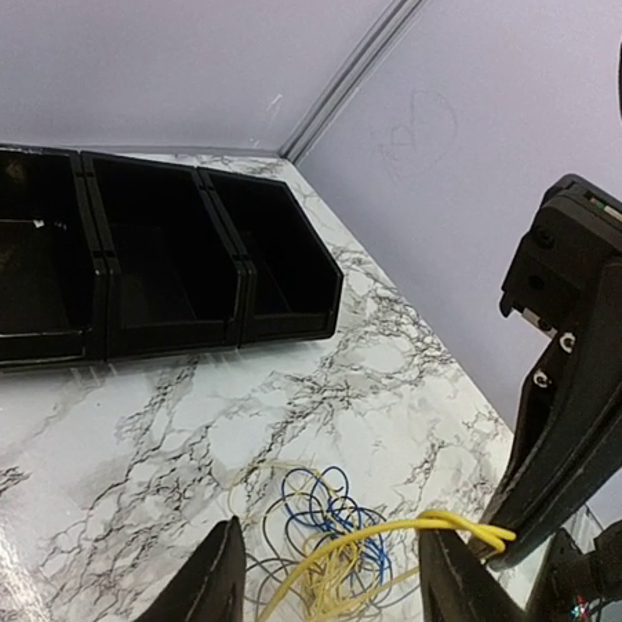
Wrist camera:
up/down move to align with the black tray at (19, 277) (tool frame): 3.1 cm down
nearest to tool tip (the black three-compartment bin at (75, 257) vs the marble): the marble
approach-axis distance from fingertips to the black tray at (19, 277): 23.8 cm
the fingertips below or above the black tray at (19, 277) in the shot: below
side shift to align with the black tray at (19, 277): 25.2 cm to the left
